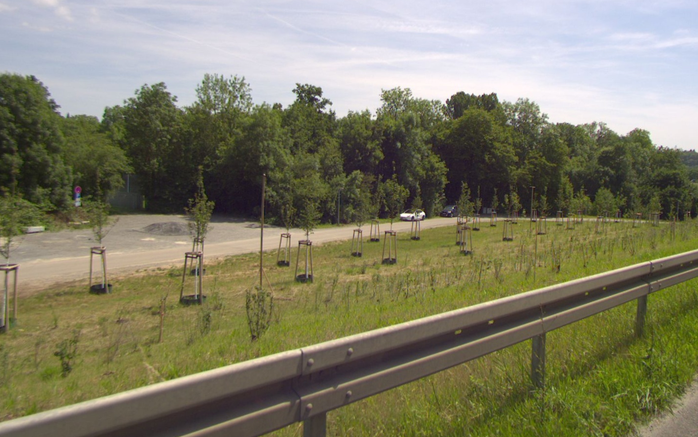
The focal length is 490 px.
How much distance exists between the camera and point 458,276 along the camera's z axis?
68.3 ft

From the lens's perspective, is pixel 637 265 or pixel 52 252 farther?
pixel 52 252

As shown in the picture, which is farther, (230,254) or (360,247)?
(360,247)

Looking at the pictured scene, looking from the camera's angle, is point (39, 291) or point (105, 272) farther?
point (105, 272)

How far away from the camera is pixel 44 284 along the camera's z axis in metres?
22.6

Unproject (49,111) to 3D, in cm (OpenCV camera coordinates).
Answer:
(-3046, -1047, 4935)

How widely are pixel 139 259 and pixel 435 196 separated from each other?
50224 mm

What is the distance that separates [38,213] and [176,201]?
65.4 feet

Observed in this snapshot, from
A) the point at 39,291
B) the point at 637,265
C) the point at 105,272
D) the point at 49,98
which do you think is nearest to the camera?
the point at 637,265

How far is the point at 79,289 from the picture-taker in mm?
21858

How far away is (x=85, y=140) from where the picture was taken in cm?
5070

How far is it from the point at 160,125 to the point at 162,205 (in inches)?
374

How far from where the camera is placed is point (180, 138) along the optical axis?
60.4m

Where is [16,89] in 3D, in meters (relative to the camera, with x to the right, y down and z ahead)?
(-28.37, -10.62, 41.41)

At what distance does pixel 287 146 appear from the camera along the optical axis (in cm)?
6264

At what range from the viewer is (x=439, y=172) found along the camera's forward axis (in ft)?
222

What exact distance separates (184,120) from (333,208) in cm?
2254

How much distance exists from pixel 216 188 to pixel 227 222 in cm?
957

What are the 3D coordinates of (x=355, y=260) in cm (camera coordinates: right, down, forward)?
(41, 233, 2904)

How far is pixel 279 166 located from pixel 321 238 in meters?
17.6

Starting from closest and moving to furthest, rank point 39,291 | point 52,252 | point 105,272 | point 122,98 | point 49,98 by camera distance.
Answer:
point 39,291
point 105,272
point 52,252
point 49,98
point 122,98

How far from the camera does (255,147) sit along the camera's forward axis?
54.8 meters

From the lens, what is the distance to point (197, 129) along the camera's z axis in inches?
2345
